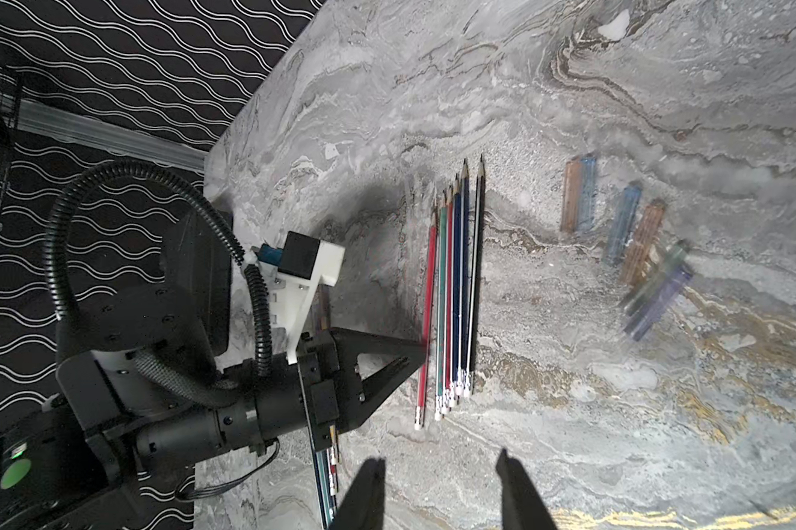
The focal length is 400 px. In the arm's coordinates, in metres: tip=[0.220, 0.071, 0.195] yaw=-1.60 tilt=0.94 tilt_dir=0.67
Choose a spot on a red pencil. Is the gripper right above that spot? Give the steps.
Red pencil: at (431, 260)
Where the gripper would land: (662, 402)
Gap right in the picture ≈ -0.185 m
Gap up in the picture ≈ 0.100 m
Picture right, in the arm's axes = (cos(yaw), sin(yaw)) = (cos(-1.60), sin(-1.60)) = (-0.029, -1.000)
Picture up, in the arm's axes = (-sin(yaw), cos(yaw)) = (1.000, -0.029)
Move = gap right × picture right + gap up × picture up = -0.185 × (-0.029, -1.000) + 0.100 × (1.000, -0.029) = (0.105, 0.182) m
Goal = tip + move = (0.220, 0.071) + (0.105, 0.182) = (0.325, 0.253) m
Distance to move = √(0.105² + 0.182²) = 0.210 m
Lined up (within 0.02 m)? 0.210 ≥ 0.02, so no
